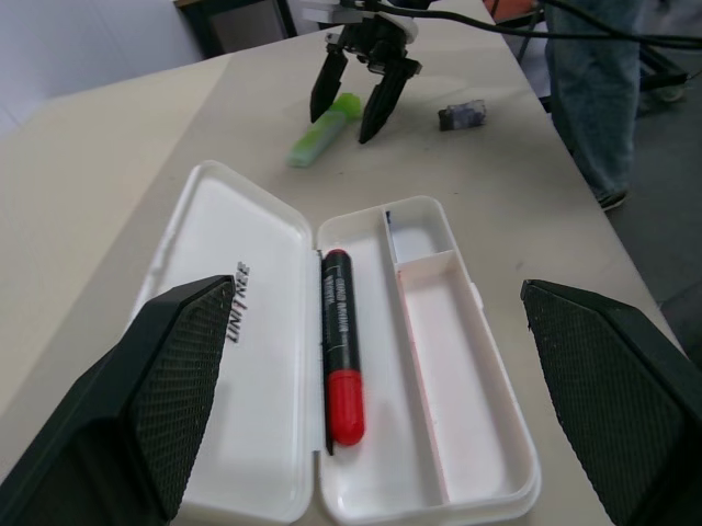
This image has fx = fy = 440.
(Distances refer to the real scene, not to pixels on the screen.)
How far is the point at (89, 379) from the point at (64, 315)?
~32.0 cm
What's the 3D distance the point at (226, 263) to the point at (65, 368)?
~16.4 cm
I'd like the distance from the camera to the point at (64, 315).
~32.5 cm
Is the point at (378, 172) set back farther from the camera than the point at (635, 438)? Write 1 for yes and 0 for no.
1
